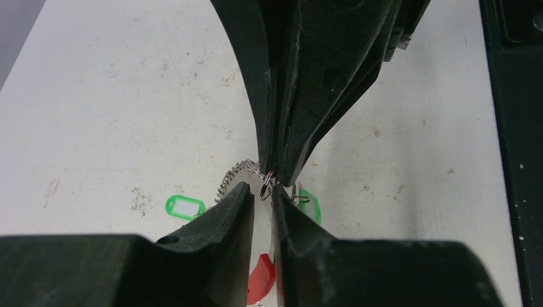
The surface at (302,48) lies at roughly 3.4 inches from the camera.
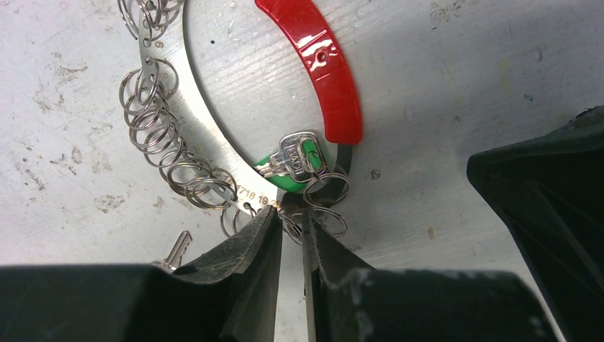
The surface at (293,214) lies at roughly 6.5 inches from the camera.
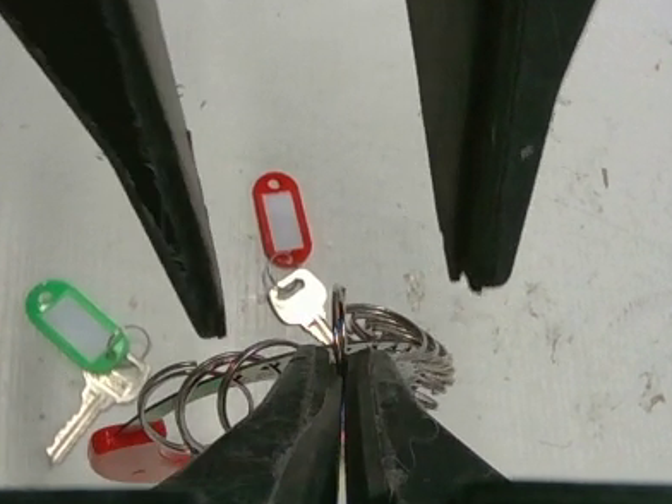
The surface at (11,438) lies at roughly 11.6 inches from the camera.
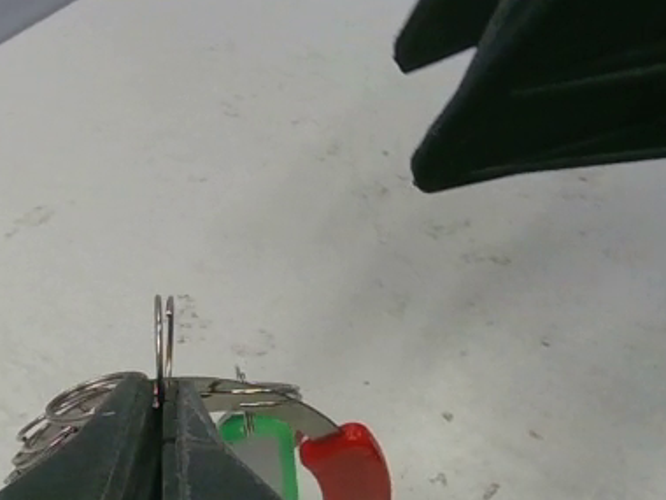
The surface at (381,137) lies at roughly 22.8 inches from the camera.
